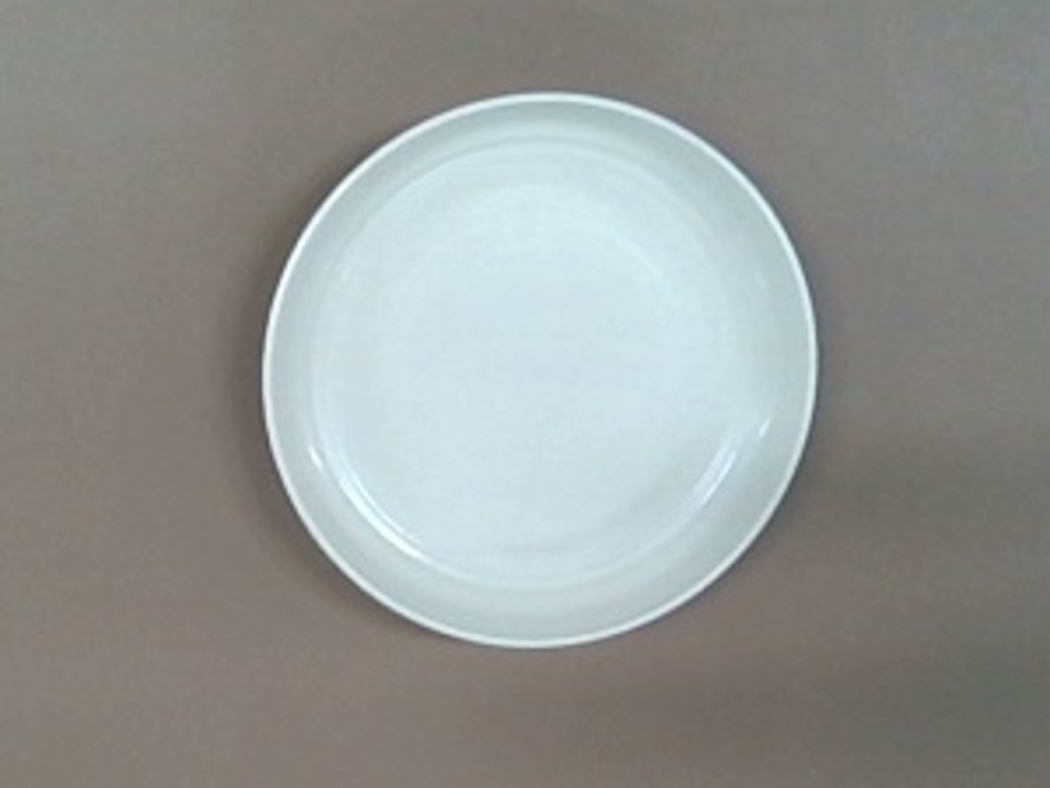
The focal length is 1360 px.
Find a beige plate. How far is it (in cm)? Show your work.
Location: (540, 369)
Edges: (264, 371), (817, 371)
Apparent size = 817 - 264 = 553 px
Actual size: about 19.8 cm
Distance = focal length * actual size / apparent size = 1360 * 19.8 / 553 = 48.7 cm
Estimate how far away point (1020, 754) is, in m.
0.552
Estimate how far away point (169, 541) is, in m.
0.525
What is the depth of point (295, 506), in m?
0.496
